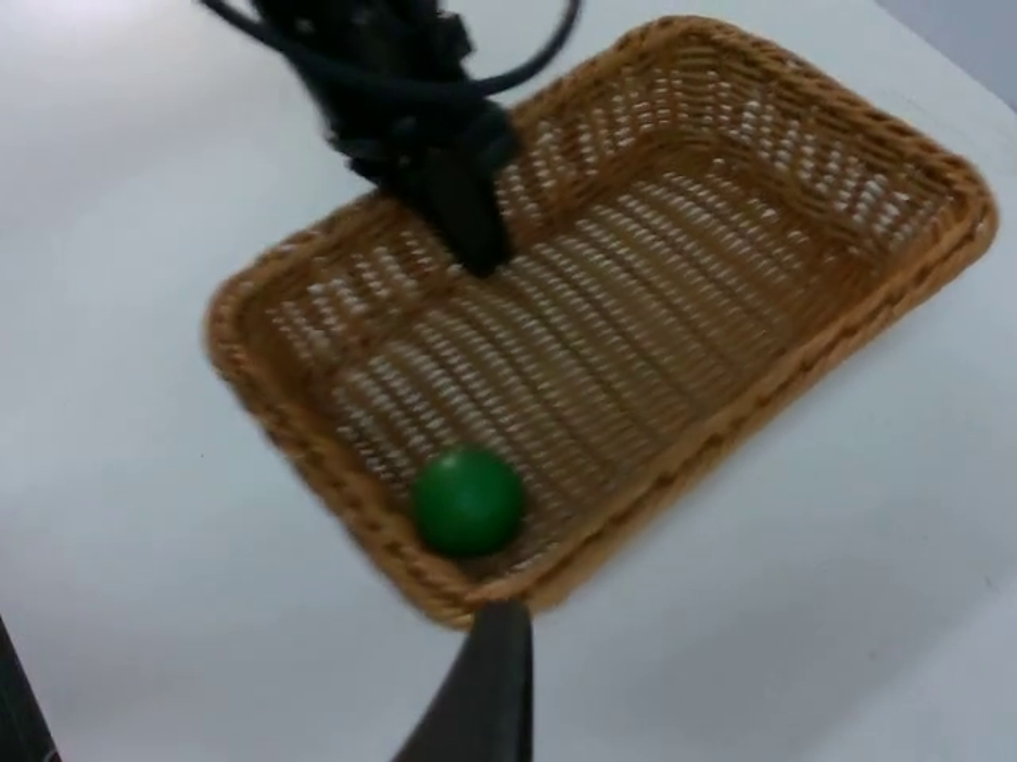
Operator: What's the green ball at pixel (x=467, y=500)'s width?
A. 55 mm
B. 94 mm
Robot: A
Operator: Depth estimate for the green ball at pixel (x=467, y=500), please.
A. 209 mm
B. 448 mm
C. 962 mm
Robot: B
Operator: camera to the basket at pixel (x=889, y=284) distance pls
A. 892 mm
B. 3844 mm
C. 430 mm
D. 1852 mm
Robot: C
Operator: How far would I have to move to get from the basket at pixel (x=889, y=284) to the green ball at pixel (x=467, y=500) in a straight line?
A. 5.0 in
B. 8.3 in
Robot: B
